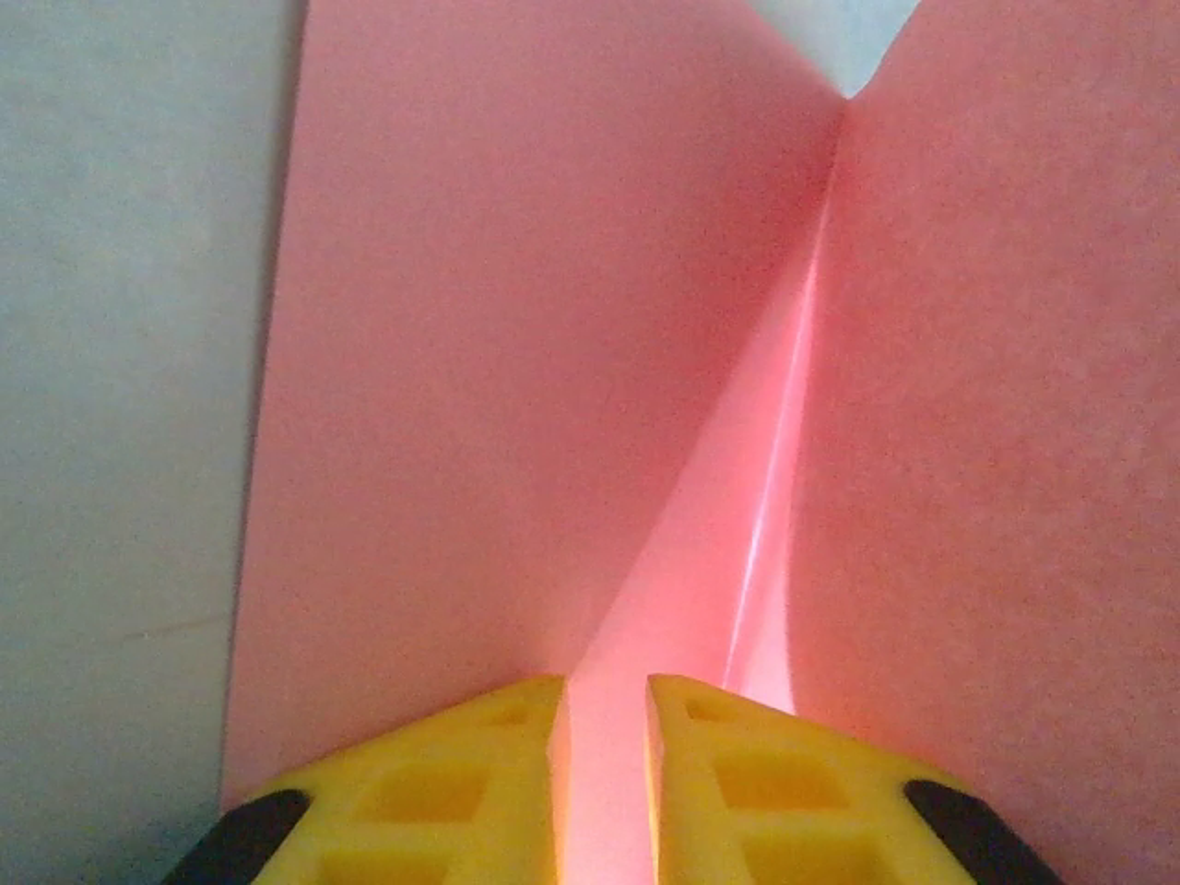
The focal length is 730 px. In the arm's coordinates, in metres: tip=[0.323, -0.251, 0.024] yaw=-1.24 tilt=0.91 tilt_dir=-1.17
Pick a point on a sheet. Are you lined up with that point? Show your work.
Sheet: at (517, 369)
Going straight down, the gripper lands at: (568, 692)
Error right in the image ≈ -0.004 m
Error up in the image ≈ 0.046 m
Image right, in the arm's axes = (cos(yaw), sin(yaw)) = (cos(-1.24), sin(-1.24)) = (0.325, -0.946)
Image up, in the arm's axes = (-sin(yaw), cos(yaw)) = (0.946, 0.325)
Move = error right × image right + error up × image up = -0.004 × (0.325, -0.946) + 0.046 × (0.946, 0.325) = (0.042, 0.019) m
New position = tip + move = (0.323, -0.251) + (0.042, 0.019) = (0.365, -0.232) m
Distance to move = √(0.042² + 0.019²) = 0.046 m
Lined up (within 0.02 m)? 0.046 ≥ 0.02, so no
